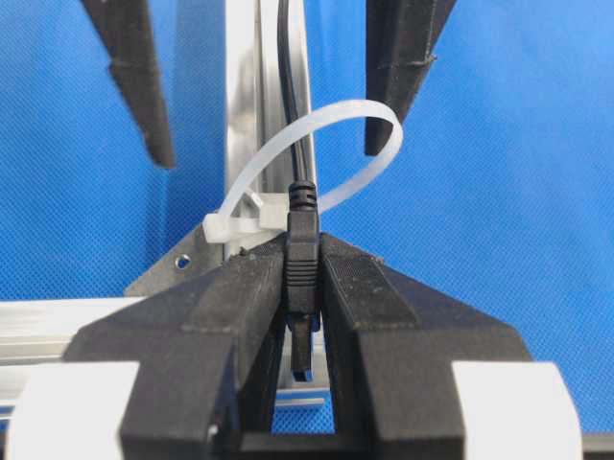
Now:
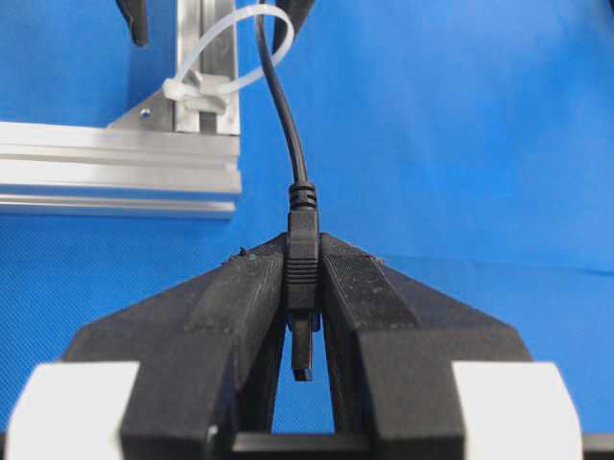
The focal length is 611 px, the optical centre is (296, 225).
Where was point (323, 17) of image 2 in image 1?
[436, 71]
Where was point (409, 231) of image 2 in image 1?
[601, 402]
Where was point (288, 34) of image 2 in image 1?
[393, 135]
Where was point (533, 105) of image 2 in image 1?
out of view
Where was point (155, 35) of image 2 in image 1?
[203, 126]
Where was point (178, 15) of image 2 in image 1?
[228, 102]
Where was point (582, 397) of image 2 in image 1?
out of view
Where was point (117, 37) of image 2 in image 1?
hidden
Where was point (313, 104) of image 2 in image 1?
[432, 205]
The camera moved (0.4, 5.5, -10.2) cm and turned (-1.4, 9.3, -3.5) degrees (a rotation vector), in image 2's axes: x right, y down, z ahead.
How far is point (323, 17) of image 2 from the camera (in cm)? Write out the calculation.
Same point in image 1: (436, 71)
Lens distortion: small
Corrected for the turn = (436, 71) rotated by (1.4, -9.3, 3.5) degrees = (344, 65)
Disparity in y = 65 − 17 = 48 px
Pixels from centre = 65 − 225 = -160 px
Depth = (focal length × move down − pixels from centre × move ahead) ÷ disparity = (611 × 5.5 − (-160) × (-10.2)) ÷ 48 = (3360.5 − 1632) ÷ 48 = 1728.5 ÷ 48 = 36.0 cm
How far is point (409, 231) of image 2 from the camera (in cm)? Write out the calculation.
Same point in image 1: (601, 402)
Lens distortion: small
Corrected for the turn = (601, 402) rotated by (1.4, -9.3, 3.5) degrees = (474, 390)
Disparity in y = 390 − 231 = 159 px
Pixels from centre = 390 − 225 = 165 px
Depth = (focal length × move down − pixels from centre × move ahead) ÷ disparity = (611 × 5.5 − 165 × (-10.2)) ÷ 159 = (3360.5 − (-1683)) ÷ 159 = 5043.5 ÷ 159 = 31.7 cm
